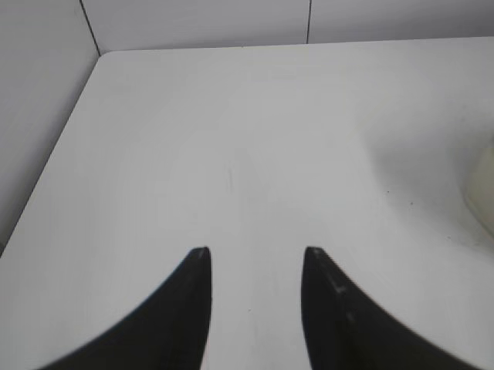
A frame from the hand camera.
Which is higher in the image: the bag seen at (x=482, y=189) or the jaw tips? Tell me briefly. The bag seen at (x=482, y=189) is higher in the image.
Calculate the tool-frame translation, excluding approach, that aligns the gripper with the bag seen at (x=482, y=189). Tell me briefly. Move 242 mm right and 87 mm down.
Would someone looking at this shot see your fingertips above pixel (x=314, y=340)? Yes.
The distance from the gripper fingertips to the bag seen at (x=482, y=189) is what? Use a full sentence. The distance from the fingertips to the bag seen at (x=482, y=189) is 371 mm.
